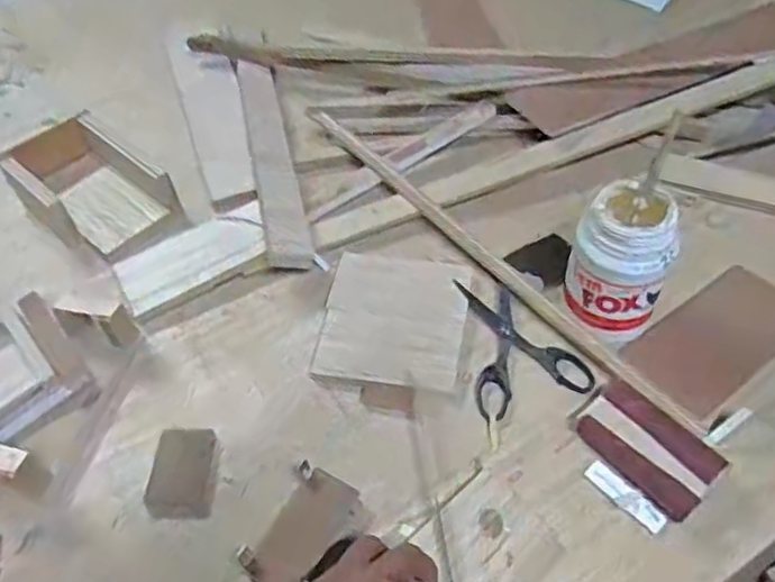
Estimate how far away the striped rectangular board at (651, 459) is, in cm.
51.3
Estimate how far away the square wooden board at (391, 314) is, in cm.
61.4
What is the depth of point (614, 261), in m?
0.52
